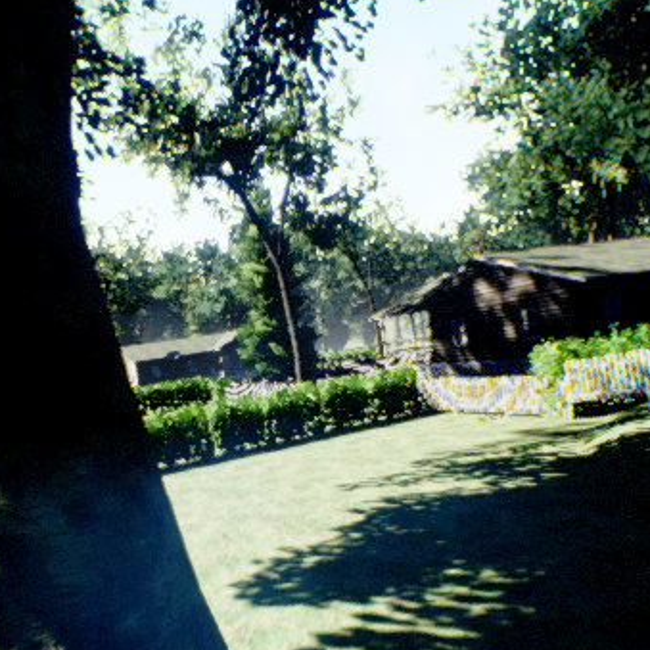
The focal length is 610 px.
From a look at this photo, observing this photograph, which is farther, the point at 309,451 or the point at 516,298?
the point at 516,298

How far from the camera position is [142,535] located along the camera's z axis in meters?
4.68

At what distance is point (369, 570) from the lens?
8.89 meters

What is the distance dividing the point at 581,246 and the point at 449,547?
104 ft

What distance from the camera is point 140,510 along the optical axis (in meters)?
4.75

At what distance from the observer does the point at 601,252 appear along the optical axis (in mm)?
35800

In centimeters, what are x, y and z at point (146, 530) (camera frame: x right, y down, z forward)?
(-146, 168, 474)

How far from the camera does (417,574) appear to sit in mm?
8557

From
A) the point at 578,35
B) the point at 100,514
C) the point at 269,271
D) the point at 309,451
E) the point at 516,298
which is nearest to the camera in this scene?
the point at 100,514

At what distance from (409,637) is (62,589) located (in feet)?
13.8

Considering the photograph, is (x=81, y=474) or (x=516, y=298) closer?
(x=81, y=474)

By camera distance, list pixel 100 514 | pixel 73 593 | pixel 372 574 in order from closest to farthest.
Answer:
pixel 73 593 < pixel 100 514 < pixel 372 574

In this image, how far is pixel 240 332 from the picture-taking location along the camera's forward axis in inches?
2003

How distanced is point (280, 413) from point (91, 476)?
17.7 metres

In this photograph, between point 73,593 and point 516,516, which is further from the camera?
point 516,516

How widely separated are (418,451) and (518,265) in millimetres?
17235

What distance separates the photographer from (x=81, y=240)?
519 cm

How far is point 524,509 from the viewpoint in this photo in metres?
11.1

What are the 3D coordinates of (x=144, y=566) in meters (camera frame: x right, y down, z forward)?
(-1.45, 1.94, 4.60)

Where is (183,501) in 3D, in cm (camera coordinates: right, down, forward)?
(-359, 447, 1480)

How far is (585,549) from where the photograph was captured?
887 cm

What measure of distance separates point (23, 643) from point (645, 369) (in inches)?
660

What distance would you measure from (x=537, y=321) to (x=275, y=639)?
27616mm
